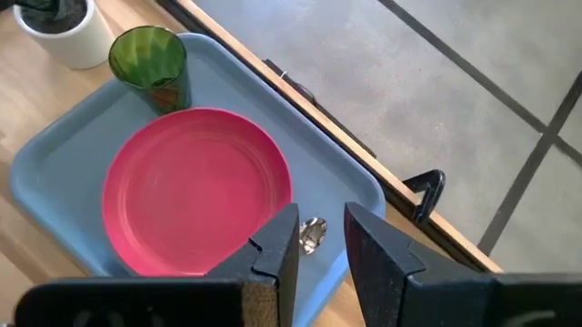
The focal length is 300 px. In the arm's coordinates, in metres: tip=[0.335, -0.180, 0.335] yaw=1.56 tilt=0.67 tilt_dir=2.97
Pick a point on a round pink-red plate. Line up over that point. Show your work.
Round pink-red plate: pixel (196, 189)
Going straight down, the gripper lands at: (273, 245)
Error right in the picture ≈ -0.113 m
Error up in the picture ≈ 0.077 m
Picture right, in the arm's axes = (cos(yaw), sin(yaw)) = (cos(1.56), sin(1.56)) = (0.011, 1.000)
Picture up, in the arm's axes = (-sin(yaw), cos(yaw)) = (-1.000, 0.011)
Move = error right * picture right + error up * picture up = -0.113 * (0.011, 1.000) + 0.077 * (-1.000, 0.011) = (-0.078, -0.112) m
New position = tip + move = (0.335, -0.180) + (-0.078, -0.112) = (0.257, -0.292) m
Length of the move = sqrt((-0.078)^2 + (-0.112)^2) = 0.136 m
Already lined up (within 0.02 m)? 0.136 >= 0.02, so no
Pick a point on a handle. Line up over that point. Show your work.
Handle: pixel (427, 183)
Going straight down, the gripper lands at: (273, 245)
Error right in the picture ≈ 0.251 m
Error up in the picture ≈ 0.100 m
Picture right, in the arm's axes = (cos(yaw), sin(yaw)) = (cos(1.56), sin(1.56)) = (0.011, 1.000)
Picture up, in the arm's axes = (-sin(yaw), cos(yaw)) = (-1.000, 0.011)
Move = error right * picture right + error up * picture up = 0.251 * (0.011, 1.000) + 0.100 * (-1.000, 0.011) = (-0.097, 0.252) m
New position = tip + move = (0.335, -0.180) + (-0.097, 0.252) = (0.238, 0.072) m
Length of the move = sqrt((-0.097)^2 + 0.252^2) = 0.270 m
Already lined up (within 0.02 m)? 0.270 >= 0.02, so no
